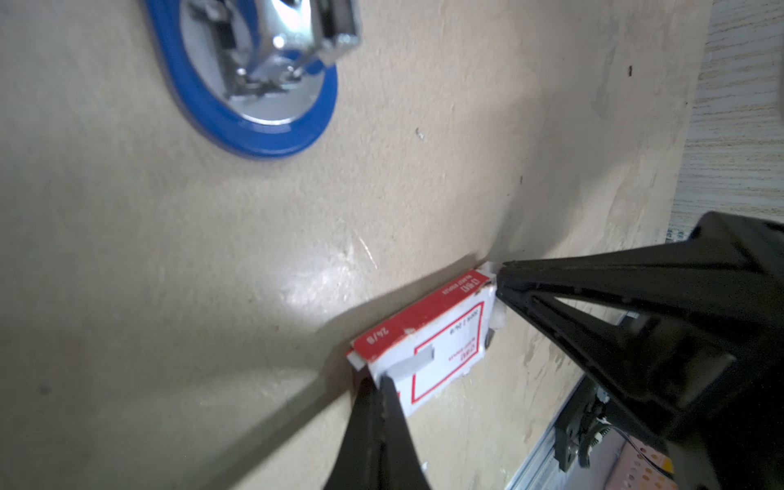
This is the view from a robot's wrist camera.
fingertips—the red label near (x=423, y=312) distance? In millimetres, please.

about 32 mm

